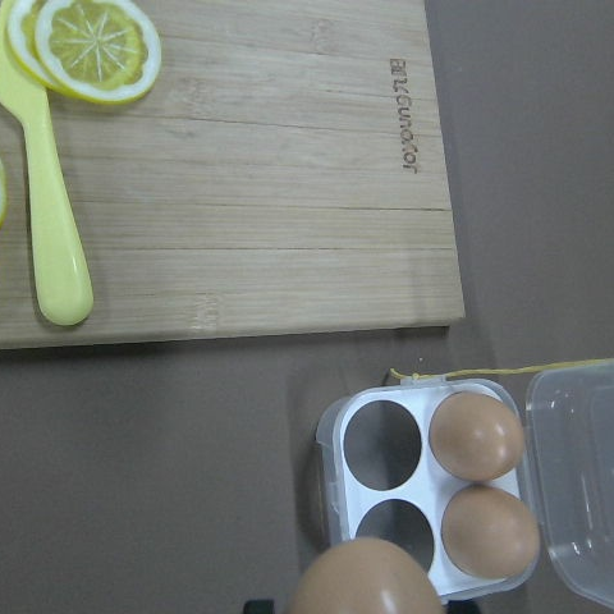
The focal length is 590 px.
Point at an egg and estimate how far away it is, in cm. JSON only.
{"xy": [476, 434], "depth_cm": 27.9}
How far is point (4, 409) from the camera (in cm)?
26.6
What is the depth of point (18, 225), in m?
0.266
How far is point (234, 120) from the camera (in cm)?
31.0
